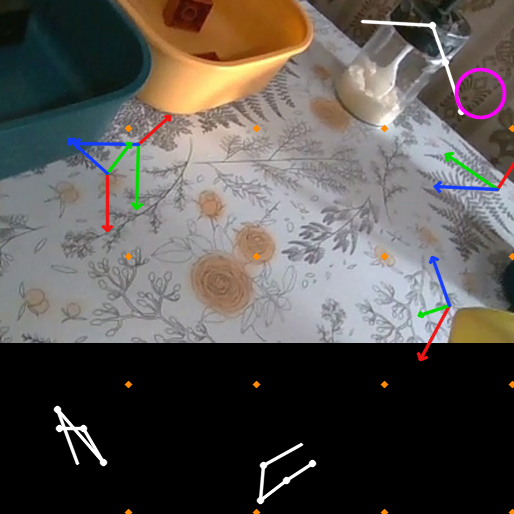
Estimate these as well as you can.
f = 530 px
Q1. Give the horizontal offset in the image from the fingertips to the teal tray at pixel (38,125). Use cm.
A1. 8.3 centimeters left

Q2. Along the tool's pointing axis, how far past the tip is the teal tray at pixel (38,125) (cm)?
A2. 16.4 centimeters

